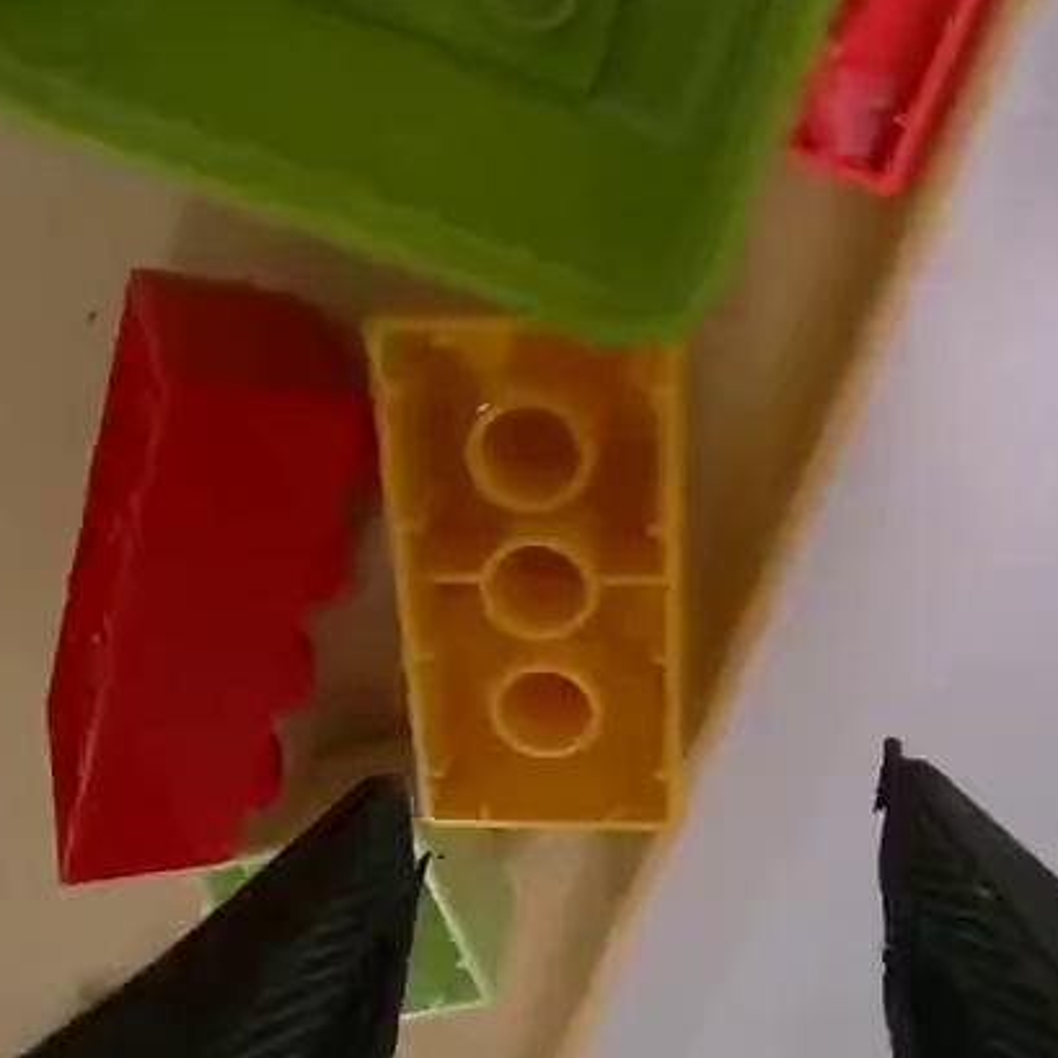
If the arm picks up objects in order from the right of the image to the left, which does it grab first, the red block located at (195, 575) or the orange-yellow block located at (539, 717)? the orange-yellow block
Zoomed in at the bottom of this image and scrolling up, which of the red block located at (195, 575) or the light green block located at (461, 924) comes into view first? the light green block
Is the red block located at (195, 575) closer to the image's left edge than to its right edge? yes
